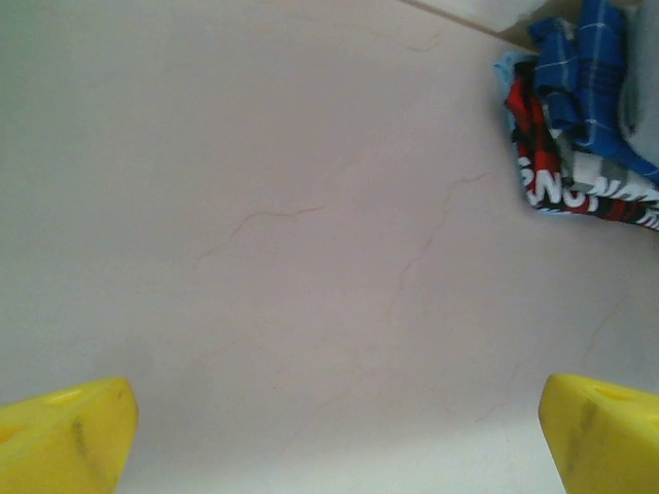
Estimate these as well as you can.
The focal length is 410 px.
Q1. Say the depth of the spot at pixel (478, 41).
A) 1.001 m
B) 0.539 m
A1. B

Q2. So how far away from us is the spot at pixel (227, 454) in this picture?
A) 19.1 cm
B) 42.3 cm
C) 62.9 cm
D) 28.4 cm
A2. D

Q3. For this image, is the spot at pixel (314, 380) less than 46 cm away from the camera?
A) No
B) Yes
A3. B

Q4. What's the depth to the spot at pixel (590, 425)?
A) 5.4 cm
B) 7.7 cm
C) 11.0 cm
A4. B

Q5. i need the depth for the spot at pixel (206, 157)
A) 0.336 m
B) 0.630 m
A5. A

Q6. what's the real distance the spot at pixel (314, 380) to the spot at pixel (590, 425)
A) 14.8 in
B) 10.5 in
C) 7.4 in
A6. B

